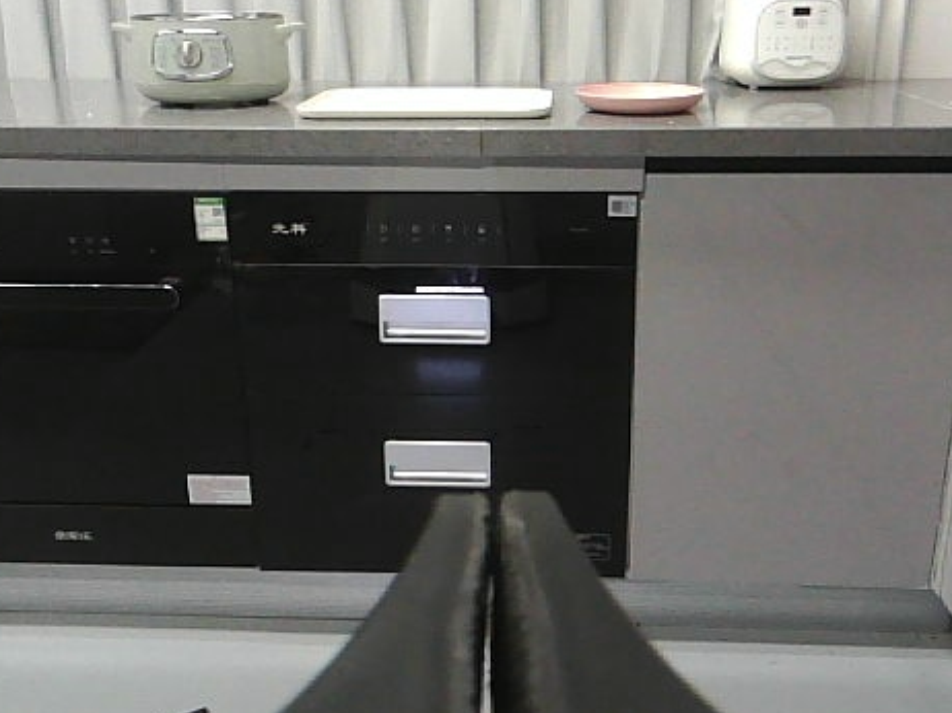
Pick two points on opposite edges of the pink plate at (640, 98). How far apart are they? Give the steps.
Actual span ≈ 16.9 cm
Edge pixels: (582, 98), (699, 98)
Span in the image = 699 − 582 = 117 px
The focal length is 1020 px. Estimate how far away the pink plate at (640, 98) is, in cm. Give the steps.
Depth = focal length × actual span / span in the image = 1020 × 16.9 / 117 = 147.3 cm
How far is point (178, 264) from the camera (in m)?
1.491
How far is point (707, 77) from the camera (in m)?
1.961
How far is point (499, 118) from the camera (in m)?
1.471
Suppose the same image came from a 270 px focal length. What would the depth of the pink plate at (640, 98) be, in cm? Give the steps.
Depth = focal length × actual span / span in the image = 270 × 16.9 / 117 = 39.0 cm
